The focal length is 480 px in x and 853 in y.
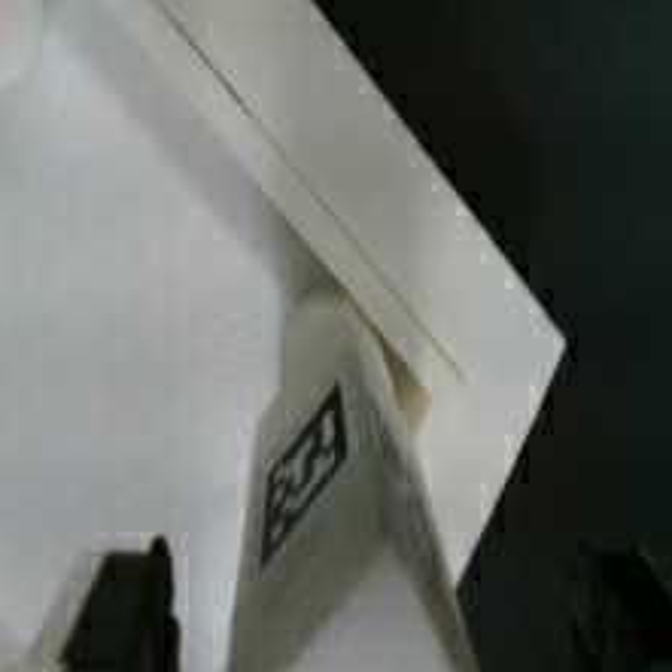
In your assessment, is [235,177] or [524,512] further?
[524,512]

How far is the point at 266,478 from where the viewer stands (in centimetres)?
10.3

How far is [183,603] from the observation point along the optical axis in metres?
0.163

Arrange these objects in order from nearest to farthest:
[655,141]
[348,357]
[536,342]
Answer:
[348,357]
[536,342]
[655,141]

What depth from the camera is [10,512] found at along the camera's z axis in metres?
0.152

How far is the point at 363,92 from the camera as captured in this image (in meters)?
0.116

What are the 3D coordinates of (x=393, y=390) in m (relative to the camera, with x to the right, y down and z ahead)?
(0.016, 0.009, 0.133)

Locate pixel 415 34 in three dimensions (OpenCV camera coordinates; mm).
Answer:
(23, -50, 142)

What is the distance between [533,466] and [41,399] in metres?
0.160

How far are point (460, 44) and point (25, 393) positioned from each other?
14.3 centimetres

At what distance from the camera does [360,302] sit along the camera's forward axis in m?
0.124

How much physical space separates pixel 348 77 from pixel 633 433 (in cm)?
12.7

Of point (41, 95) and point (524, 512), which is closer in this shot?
point (41, 95)

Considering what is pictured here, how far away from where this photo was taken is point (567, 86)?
148 mm

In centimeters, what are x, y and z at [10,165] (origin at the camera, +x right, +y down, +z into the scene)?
(-9.1, -2.7, 13.6)

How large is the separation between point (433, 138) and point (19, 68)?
117 mm

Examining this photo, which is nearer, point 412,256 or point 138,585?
point 138,585

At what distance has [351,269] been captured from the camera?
0.123 m

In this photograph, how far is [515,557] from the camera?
173mm

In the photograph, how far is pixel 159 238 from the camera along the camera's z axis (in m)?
0.143

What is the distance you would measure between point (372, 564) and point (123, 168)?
0.110m

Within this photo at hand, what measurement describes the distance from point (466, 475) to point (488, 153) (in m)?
0.057

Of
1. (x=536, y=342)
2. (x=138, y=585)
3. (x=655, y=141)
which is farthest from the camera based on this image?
(x=655, y=141)
